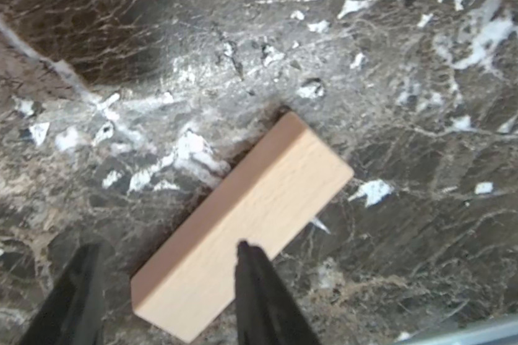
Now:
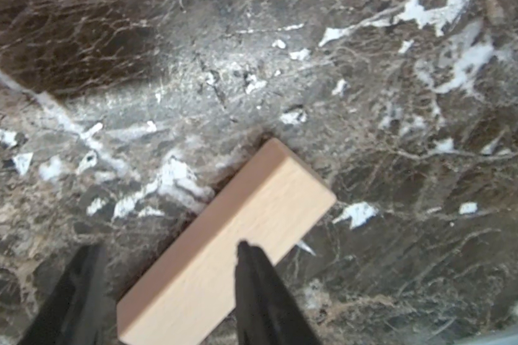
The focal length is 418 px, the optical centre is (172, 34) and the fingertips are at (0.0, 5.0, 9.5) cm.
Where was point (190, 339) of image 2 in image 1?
[203, 316]
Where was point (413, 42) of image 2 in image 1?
[432, 16]
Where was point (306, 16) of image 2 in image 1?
out of view
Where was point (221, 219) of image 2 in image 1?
[236, 194]
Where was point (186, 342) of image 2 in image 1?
[200, 319]
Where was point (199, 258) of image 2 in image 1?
[214, 233]
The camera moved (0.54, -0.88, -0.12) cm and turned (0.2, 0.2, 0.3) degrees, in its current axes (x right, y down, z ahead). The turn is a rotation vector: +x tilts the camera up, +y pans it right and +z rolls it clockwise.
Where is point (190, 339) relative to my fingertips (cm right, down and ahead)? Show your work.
Same point in image 1: (203, 316)
Lens distortion: small, but non-square pixels can throw off triangulation
Estimated depth ≈ 15.9 cm
Right of the camera ≈ 0.7 cm
Down from the camera ≈ 10.9 cm
Offset = (right, down, depth) − fingertips = (0.7, 10.9, 15.9) − (0.0, 5.0, 9.5) = (0.7, 5.9, 6.4) cm
Between the fingers? no
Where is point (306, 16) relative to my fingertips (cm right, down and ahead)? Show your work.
Same point in image 1: out of view, so can't triangulate
Estimated depth ≈ 14.2 cm
Right of the camera = (x − centre x) × depth / focal length = (306 − 172) × 14.2 / 418 = 4.6 cm
Down from the camera = (y − centre y) × depth / focal length = (16 − 34) × 14.2 / 418 = -0.6 cm
Offset = (right, down, depth) − fingertips = (4.6, -0.6, 14.2) − (0.0, 5.0, 9.5) = (4.6, -5.6, 4.7) cm
Between the fingers? no
